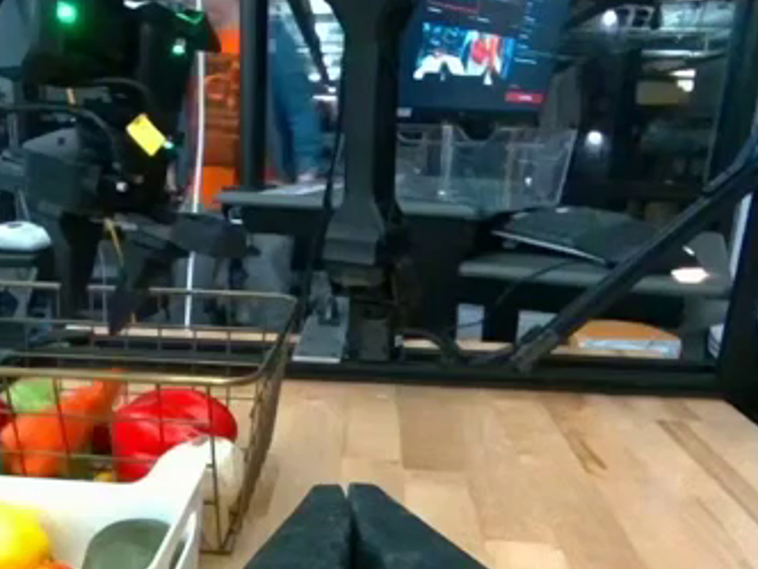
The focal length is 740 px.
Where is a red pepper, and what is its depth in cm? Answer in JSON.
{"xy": [172, 414], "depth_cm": 48.1}
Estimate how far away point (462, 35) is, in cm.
123.7
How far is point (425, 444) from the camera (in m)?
0.611
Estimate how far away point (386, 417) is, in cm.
66.6
